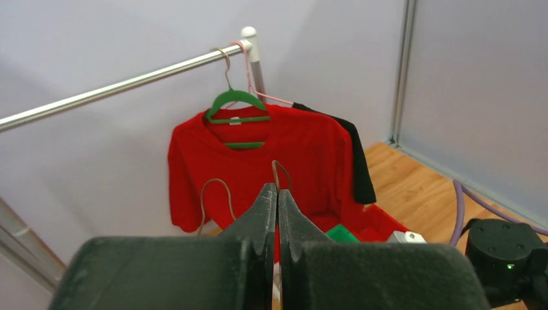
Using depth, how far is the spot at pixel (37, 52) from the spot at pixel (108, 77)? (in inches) 4.5
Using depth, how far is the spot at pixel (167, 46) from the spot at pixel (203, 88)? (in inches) 4.8
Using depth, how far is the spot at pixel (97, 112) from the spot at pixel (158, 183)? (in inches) 9.0
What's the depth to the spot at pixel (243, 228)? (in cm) 8.8
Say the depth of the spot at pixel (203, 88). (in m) 0.673
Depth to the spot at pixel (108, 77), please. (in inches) 22.3
